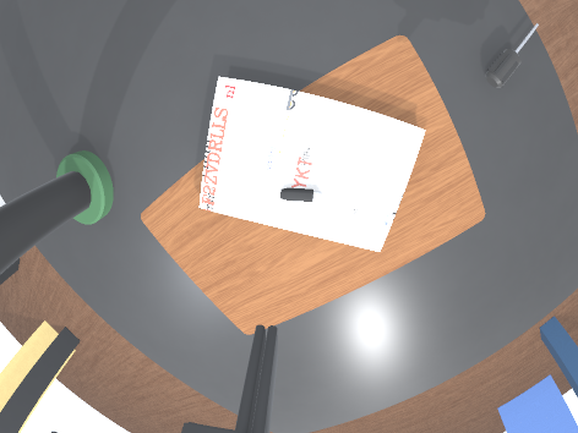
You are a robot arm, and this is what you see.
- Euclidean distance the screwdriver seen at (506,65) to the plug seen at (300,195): 23.4 centimeters
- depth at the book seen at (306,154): 23.4 centimeters
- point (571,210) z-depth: 23.5 centimeters
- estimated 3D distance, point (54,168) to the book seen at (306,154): 33.4 centimeters
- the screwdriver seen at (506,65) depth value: 17.3 centimeters
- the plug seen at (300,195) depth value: 24.1 centimeters
